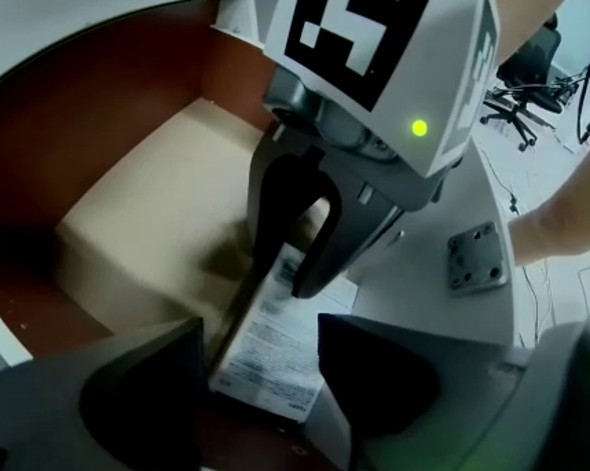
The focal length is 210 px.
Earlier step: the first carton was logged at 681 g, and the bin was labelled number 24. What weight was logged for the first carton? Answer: The first carton was logged at 681 g.
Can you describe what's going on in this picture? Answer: A dark gripper with a black-and-white marker on its white housing reaches down to a pale box covered in printed text. Next to it is a plain tan surface inside a reddish-brown enclosure, and another pair of dark gripper jaws shows at the bottom edge. In the background there's a black office chair on a light floor with cables, and part of someone's bare arm.
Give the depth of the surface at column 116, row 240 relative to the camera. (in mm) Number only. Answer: 141
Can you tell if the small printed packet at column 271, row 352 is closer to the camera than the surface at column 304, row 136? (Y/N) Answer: N.
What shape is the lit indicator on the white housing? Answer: Round, like a small dot.
